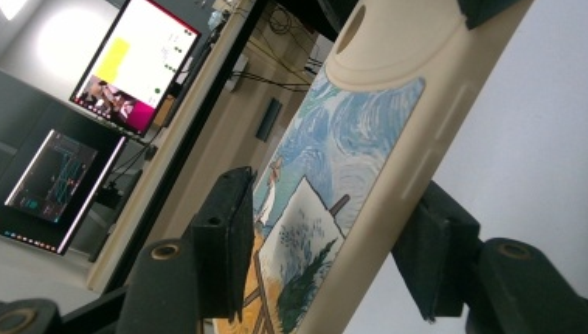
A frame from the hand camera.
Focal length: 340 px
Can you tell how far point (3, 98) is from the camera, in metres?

It's about 1.59 m away.

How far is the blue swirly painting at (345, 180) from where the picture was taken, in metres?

It's 0.08 m away.

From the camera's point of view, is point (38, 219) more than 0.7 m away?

yes

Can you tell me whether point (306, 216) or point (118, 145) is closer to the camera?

Point (306, 216) is nearer the lens.

